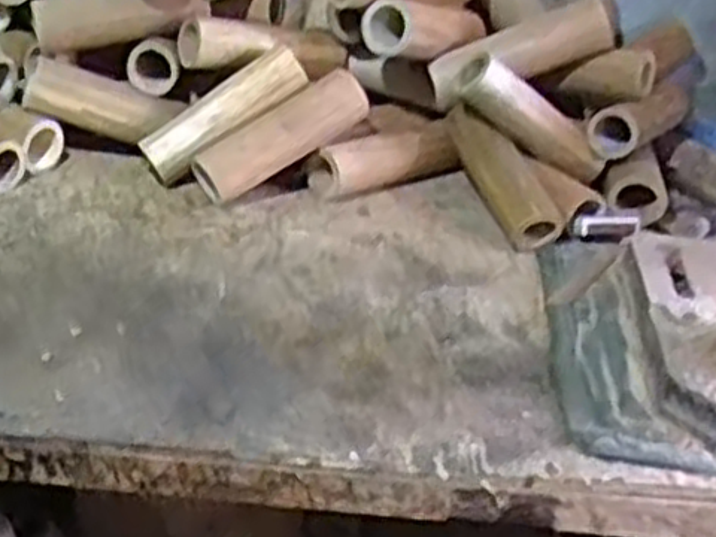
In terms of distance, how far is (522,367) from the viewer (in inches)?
33.54

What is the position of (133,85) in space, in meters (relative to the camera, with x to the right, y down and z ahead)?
(-0.228, -0.186, 1.031)

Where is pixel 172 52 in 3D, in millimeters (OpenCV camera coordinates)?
(-191, -222, 1047)

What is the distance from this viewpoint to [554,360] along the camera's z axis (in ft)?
2.826

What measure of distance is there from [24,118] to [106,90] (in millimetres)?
87

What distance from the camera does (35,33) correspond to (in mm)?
1049

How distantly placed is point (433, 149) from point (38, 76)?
42.3 cm

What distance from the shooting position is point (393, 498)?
0.739 m

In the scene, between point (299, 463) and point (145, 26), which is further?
point (145, 26)

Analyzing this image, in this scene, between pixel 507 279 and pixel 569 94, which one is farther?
pixel 569 94

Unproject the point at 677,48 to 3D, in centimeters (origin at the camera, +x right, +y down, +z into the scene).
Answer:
(36.8, -25.5, 124.4)

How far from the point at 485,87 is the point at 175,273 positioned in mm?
370

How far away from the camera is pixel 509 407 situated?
801mm

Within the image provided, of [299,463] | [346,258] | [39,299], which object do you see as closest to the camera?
[299,463]

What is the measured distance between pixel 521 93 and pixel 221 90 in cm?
30.0

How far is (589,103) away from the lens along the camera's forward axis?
1132 mm

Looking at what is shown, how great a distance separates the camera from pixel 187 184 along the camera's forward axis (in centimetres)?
103.8

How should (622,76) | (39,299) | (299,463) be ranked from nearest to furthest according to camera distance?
(299,463) < (39,299) < (622,76)

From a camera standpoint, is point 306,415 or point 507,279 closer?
point 306,415

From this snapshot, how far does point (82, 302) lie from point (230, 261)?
0.144 meters

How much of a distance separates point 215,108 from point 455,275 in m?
0.290

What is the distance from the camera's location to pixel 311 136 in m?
1.010

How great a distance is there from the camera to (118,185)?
1.029 meters
